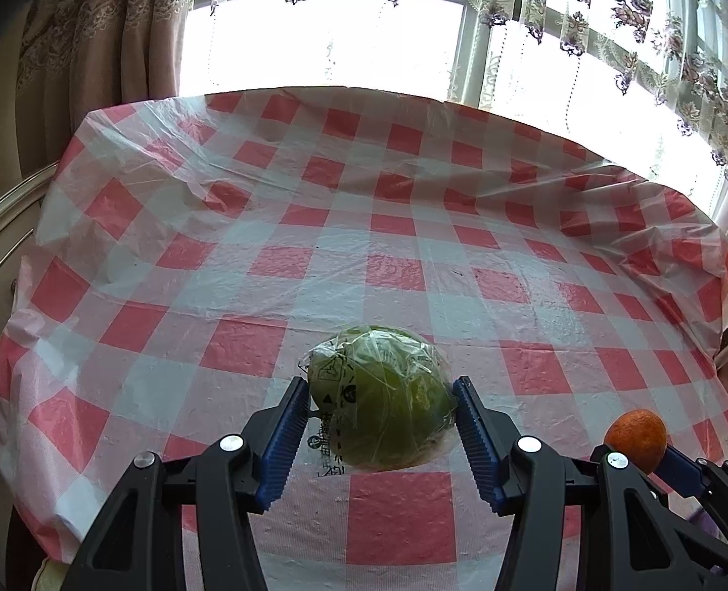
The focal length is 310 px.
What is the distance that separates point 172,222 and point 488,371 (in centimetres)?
36.6

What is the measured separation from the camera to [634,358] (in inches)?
9.11

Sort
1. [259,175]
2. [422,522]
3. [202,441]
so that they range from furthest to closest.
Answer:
[259,175] > [202,441] > [422,522]

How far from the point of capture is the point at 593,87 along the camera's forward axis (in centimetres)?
43.7

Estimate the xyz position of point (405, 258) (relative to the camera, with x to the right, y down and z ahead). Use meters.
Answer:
(0.043, -0.039, 0.327)

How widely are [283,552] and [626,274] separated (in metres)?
0.576

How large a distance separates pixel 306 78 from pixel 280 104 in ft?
0.391

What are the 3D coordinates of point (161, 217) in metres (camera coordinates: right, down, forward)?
(-0.238, -0.092, 0.302)

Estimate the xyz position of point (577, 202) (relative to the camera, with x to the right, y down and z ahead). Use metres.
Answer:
(0.390, -0.178, 0.460)

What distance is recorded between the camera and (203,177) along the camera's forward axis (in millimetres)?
366

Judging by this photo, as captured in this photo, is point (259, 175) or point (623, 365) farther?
point (259, 175)

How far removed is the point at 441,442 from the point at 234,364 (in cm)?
15.5

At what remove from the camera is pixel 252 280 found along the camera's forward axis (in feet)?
0.906

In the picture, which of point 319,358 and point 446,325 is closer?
point 319,358

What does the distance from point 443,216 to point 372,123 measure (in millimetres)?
214

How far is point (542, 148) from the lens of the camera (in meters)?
0.481

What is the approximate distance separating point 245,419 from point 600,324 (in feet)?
1.152

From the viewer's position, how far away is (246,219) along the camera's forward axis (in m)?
0.368

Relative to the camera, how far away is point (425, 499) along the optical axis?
139mm

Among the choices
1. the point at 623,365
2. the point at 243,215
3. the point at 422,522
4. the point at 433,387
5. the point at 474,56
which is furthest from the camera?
the point at 474,56

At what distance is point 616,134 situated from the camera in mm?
492

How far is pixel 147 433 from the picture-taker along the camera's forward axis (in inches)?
5.82
